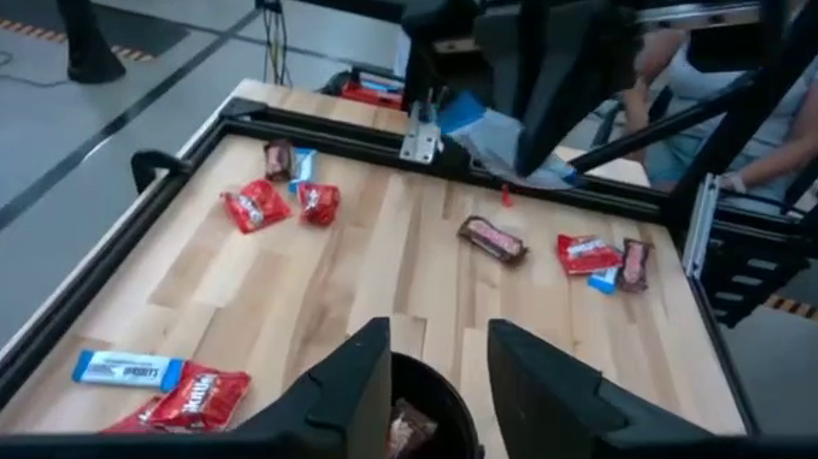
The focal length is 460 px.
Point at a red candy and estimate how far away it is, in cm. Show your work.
Position in the image: (258, 208)
Edge pixels: (229, 215), (279, 196)
Size in the image = sqrt((279 - 229)**2 + (215 - 196)**2) = 53 px
Real size ~ 7.1 cm
Distance from the camera = focal length * real size / size in the image = 460 * 7.1 / 53 = 61.6 cm
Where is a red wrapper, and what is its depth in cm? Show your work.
Position in the image: (194, 410)
Edge pixels: (177, 386), (230, 418)
Size in the image = sqrt((230 - 177)**2 + (418 - 386)**2) = 62 px
Real size ~ 5.9 cm
Distance from the camera = focal length * real size / size in the image = 460 * 5.9 / 62 = 43.8 cm
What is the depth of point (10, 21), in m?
2.639
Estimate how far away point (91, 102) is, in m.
2.228
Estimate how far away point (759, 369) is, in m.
1.654
